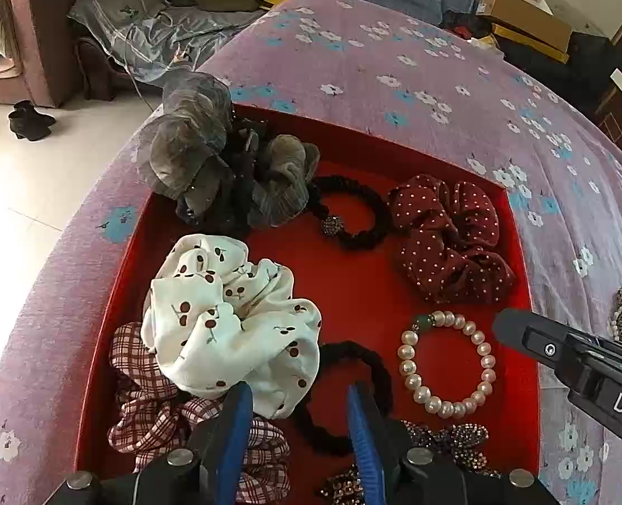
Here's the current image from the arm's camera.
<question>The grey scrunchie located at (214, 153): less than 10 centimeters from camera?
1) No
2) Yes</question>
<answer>1</answer>
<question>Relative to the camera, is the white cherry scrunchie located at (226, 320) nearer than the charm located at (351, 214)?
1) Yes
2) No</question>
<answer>1</answer>
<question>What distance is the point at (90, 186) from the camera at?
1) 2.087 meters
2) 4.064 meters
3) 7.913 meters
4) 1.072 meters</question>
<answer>4</answer>
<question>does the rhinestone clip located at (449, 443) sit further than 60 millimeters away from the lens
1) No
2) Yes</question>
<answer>2</answer>
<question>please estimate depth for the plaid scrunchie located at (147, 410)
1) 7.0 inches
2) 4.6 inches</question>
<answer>2</answer>
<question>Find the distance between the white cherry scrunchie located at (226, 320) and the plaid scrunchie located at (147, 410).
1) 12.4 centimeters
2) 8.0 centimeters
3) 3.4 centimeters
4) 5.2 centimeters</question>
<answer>4</answer>
